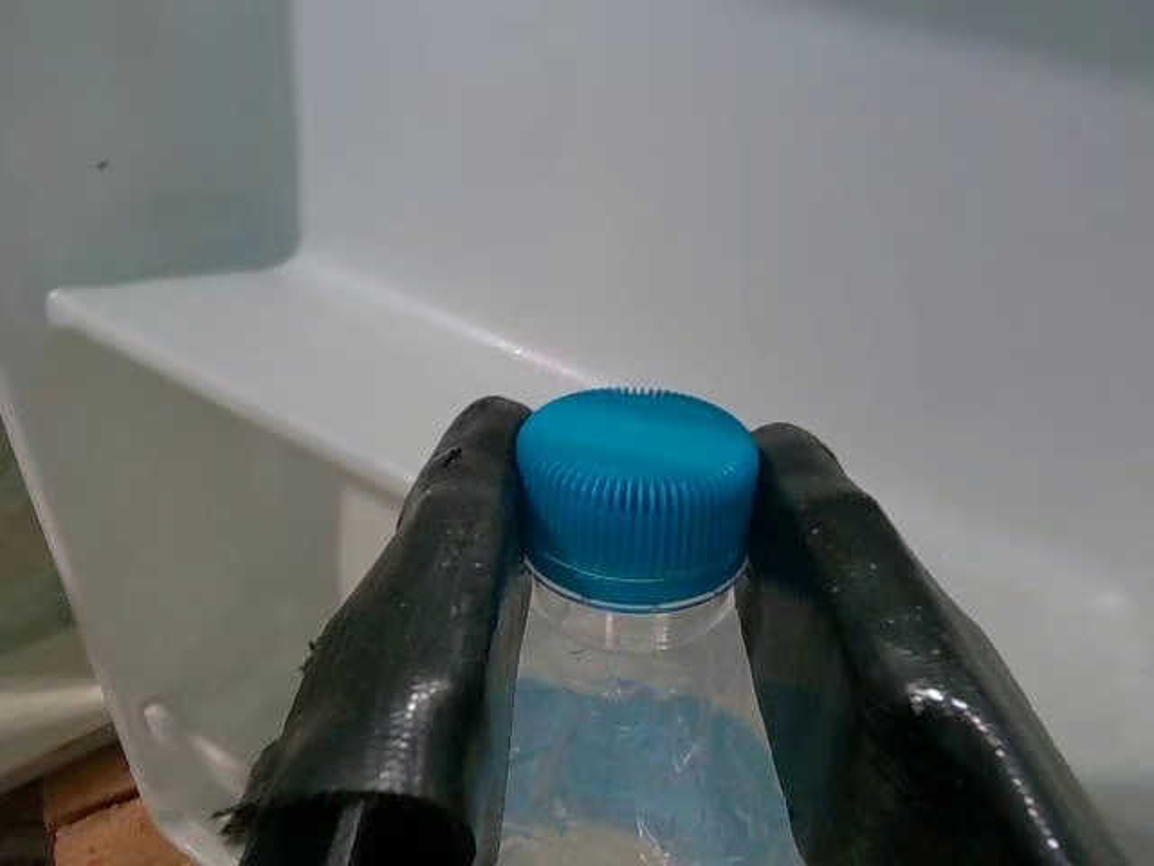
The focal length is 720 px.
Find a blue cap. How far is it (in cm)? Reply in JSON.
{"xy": [639, 479], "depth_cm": 7.8}
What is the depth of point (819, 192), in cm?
15.7
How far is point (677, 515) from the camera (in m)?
0.077
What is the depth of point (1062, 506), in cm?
15.7
